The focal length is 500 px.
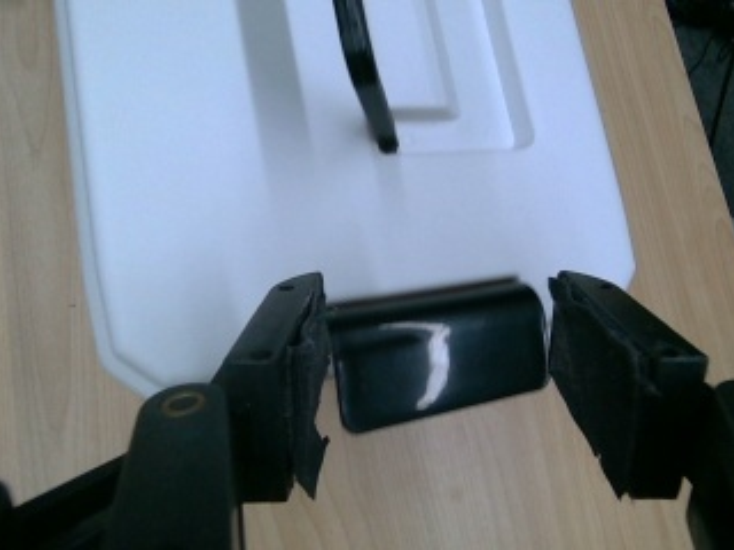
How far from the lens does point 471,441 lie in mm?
301

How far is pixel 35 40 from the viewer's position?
0.919 feet

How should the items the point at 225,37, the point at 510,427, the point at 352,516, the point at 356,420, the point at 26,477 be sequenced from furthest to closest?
the point at 510,427, the point at 352,516, the point at 26,477, the point at 225,37, the point at 356,420

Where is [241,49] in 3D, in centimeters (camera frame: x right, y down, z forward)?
(-3.9, -7.2, 16.0)

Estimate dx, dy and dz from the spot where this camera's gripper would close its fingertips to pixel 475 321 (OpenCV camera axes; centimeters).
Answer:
(1.4, 0.6, 2.2)

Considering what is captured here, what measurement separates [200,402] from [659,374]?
0.207 ft

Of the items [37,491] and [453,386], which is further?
[37,491]

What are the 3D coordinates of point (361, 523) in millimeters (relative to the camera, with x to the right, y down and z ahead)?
(-3, 138, 276)

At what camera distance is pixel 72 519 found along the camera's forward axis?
0.213 ft

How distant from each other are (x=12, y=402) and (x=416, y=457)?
20.8 centimetres

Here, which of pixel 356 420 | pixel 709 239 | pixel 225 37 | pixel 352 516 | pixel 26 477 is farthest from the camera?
pixel 709 239

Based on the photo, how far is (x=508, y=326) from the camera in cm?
13.0

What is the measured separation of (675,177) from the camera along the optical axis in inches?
15.10

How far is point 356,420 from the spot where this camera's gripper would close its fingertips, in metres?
0.041

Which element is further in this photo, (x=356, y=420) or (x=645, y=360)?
(x=356, y=420)

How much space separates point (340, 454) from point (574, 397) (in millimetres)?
213

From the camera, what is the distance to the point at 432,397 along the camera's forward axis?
134mm

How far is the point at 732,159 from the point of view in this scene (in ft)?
4.059

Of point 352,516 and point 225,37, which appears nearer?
point 225,37

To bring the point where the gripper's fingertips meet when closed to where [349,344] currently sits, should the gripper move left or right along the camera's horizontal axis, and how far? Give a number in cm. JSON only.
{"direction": "left", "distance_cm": 2.0}

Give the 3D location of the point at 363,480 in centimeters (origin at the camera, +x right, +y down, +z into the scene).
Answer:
(-0.2, 11.5, 28.0)

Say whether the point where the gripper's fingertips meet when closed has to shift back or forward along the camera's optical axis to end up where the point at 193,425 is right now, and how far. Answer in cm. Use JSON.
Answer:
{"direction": "back", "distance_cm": 4.8}

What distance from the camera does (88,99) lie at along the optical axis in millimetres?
135

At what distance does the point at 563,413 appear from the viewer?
0.319 metres

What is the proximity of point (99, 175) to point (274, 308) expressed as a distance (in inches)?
2.78

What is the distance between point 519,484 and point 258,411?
0.918 feet

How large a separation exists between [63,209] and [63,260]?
0.027 meters
